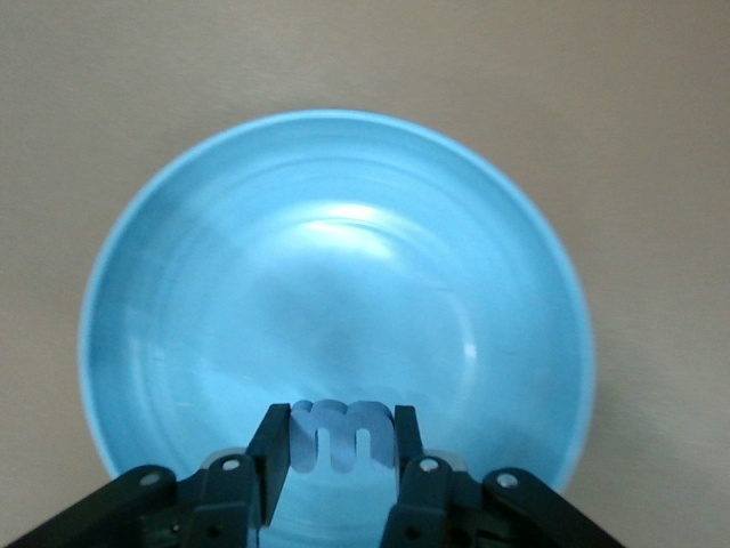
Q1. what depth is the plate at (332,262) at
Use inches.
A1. It's roughly 7.3 in from the lens.

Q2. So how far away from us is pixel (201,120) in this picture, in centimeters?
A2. I'd estimate 19.0 cm.

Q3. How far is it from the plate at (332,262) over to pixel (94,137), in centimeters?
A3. About 12.0 cm apart.

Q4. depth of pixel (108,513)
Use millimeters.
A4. I'd say 96 mm.

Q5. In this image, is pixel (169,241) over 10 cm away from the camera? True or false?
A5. True

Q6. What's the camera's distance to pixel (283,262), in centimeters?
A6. 18.6 cm from the camera.

